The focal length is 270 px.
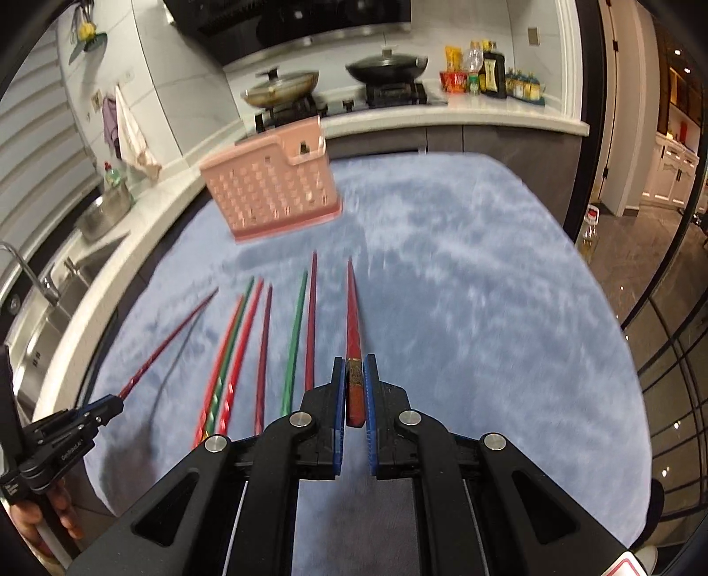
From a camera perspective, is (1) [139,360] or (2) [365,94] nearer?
(1) [139,360]

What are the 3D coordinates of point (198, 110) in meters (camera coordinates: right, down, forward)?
(-0.632, -0.753, 0.772)

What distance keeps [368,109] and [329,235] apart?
0.678 m

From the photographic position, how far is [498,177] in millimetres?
397

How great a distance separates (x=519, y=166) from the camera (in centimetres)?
75.4

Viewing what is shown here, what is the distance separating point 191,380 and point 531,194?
54.3 centimetres

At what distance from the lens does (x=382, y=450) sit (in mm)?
64

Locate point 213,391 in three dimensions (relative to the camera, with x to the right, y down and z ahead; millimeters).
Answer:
(-143, 94, 237)

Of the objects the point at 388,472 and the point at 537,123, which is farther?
the point at 537,123

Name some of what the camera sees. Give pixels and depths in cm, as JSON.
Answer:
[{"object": "holder", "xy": [270, 190], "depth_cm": 35.4}]

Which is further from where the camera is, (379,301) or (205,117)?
(205,117)

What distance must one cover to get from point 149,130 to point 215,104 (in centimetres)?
39.4

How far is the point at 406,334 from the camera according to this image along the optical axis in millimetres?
238

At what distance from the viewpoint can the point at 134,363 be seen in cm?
27.6

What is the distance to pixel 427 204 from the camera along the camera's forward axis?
1.183 ft

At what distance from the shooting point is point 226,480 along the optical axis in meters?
0.051

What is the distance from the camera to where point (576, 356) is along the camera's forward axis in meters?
0.179

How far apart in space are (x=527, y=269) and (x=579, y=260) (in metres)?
0.086
